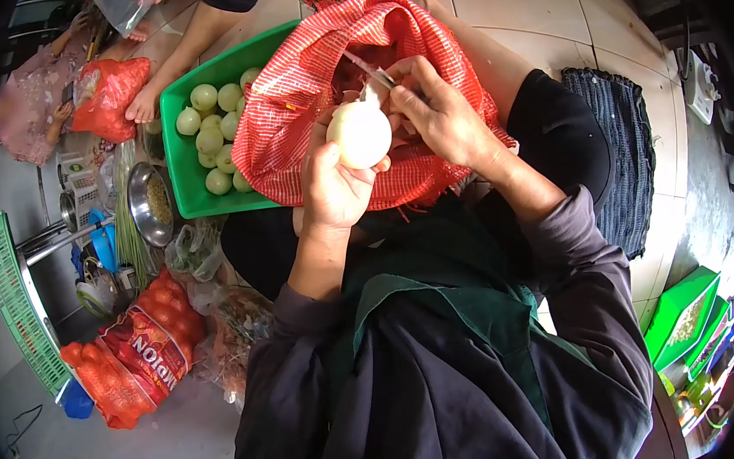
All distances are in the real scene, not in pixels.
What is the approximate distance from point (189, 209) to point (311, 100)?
0.390 metres

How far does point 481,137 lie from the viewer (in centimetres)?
22.2

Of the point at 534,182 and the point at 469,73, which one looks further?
the point at 469,73

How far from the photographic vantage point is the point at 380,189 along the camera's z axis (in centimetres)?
32.8

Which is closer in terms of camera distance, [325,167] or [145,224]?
[325,167]

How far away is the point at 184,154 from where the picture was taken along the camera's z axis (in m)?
0.490

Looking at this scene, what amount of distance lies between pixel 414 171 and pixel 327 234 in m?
0.138

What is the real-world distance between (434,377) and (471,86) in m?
0.306

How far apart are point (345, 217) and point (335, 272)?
77 millimetres

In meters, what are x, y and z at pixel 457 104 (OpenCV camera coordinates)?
(0.083, -0.112, 0.214)

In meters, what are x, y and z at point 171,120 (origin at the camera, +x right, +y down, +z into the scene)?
(-0.429, -0.249, 0.445)

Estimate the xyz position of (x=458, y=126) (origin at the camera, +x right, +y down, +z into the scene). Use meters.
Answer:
(0.081, -0.091, 0.215)

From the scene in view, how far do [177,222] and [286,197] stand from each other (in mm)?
481

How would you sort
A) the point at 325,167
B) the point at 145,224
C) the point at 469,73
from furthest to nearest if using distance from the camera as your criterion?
the point at 145,224, the point at 469,73, the point at 325,167

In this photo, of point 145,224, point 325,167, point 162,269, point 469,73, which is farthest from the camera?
point 162,269

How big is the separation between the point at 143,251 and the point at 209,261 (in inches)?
16.19

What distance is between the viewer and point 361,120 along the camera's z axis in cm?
22.7

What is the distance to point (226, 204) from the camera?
54.0 centimetres

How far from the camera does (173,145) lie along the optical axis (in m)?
0.461

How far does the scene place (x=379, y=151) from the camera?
0.810ft

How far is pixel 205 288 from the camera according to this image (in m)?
0.683

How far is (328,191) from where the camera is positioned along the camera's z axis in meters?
0.241
